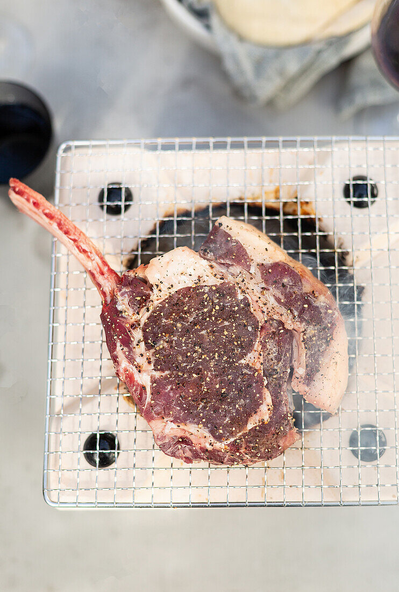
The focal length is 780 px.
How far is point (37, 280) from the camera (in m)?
0.819
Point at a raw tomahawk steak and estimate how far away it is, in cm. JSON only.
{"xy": [215, 338], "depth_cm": 59.0}
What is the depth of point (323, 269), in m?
0.649
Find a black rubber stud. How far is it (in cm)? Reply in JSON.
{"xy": [368, 443], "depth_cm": 63.0}
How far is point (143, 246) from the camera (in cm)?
66.3
